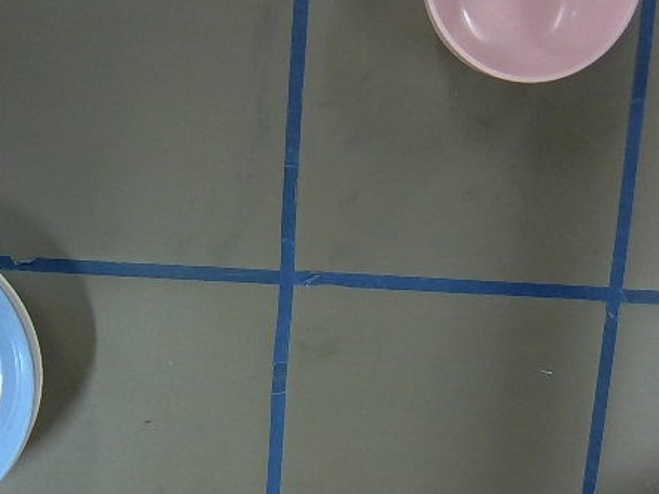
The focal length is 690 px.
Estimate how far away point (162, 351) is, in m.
0.493
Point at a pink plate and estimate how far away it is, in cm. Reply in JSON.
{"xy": [525, 11], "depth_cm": 46.0}
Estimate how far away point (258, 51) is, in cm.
46.6
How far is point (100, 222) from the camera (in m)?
0.479
